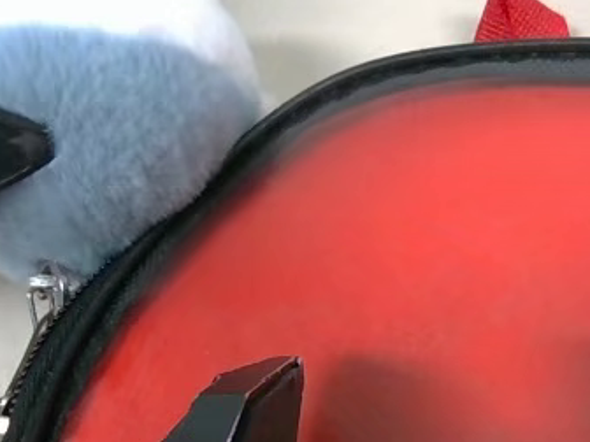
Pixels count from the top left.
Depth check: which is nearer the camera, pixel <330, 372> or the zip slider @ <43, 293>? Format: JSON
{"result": "pixel <330, 372>"}
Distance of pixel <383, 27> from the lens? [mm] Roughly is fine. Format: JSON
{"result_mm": 185}
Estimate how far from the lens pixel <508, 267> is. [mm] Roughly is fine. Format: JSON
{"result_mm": 117}
